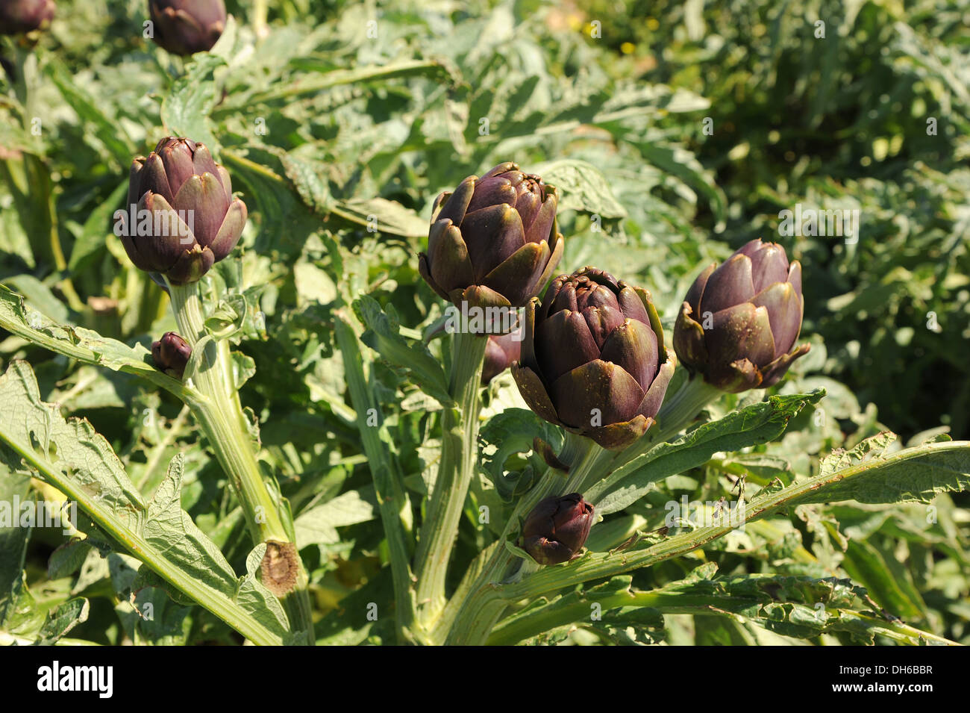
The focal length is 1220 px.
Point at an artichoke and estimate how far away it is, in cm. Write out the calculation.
Pixel: (594, 357)
Edges: (572, 274), (619, 446)
Size in the image = √((619 − 572)² + (446 − 274)²) = 178 px
True size ≈ 9.1 cm
Depth = focal length × true size ÷ size in the image = 1220 × 9.1 ÷ 178 = 62.4 cm
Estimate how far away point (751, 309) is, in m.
0.660
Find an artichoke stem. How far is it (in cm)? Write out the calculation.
Pixel: (239, 448)
Edges: (174, 285), (311, 643)
Size in the image = √((311 − 174)² + (643 − 285)²) = 383 px
True size ≈ 22.5 cm
Depth = focal length × true size ÷ size in the image = 1220 × 22.5 ÷ 383 = 71.7 cm
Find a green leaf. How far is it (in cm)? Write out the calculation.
Pixel: (698, 448)
Edges: (591, 501), (821, 390)
Size in the image = √((821 − 591)² + (501 − 390)²) = 255 px
True size ≈ 14.1 cm
Depth = focal length × true size ÷ size in the image = 1220 × 14.1 ÷ 255 = 67.5 cm
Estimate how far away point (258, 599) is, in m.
0.685
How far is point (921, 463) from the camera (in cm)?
65.4
